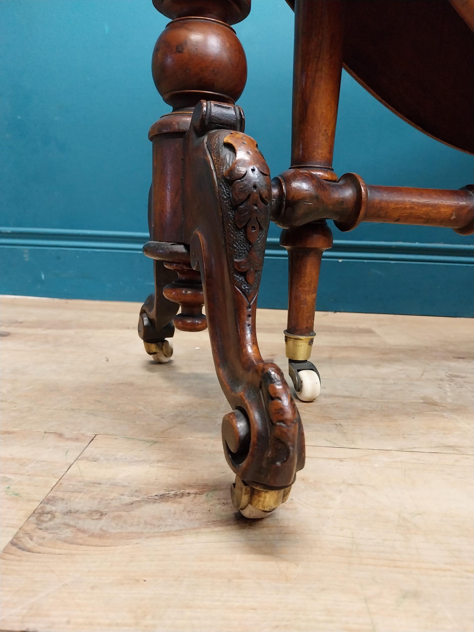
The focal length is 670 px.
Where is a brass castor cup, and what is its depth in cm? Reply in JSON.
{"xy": [256, 498], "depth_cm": 50.3}
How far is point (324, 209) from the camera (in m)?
0.761
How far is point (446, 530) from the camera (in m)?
0.537
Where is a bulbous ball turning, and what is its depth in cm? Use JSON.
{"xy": [198, 63], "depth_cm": 64.8}
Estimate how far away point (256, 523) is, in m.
0.531
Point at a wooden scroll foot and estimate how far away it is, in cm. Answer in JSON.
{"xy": [234, 302], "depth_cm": 55.1}
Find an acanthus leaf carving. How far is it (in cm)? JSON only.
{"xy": [249, 199], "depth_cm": 54.7}
